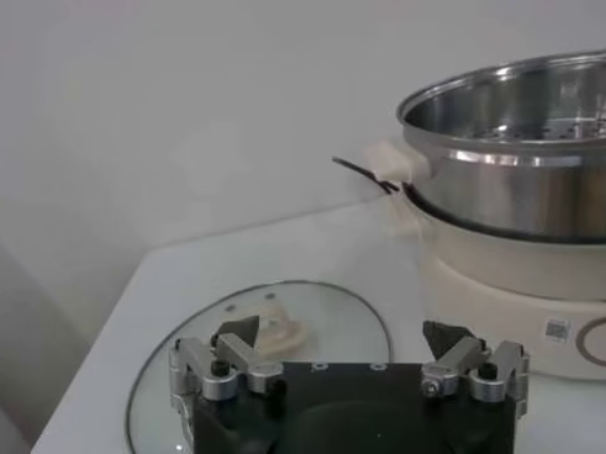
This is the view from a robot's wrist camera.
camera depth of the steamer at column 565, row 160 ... 24.3 centimeters
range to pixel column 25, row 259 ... 72.5 centimeters
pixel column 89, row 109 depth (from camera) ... 62.2 centimeters
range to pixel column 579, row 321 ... 29.2 centimeters
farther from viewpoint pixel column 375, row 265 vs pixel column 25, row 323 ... Pixel column 25, row 323
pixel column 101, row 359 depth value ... 50.8 centimeters
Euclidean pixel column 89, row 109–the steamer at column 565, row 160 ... 62.9 centimeters
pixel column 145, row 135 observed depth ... 64.3 centimeters
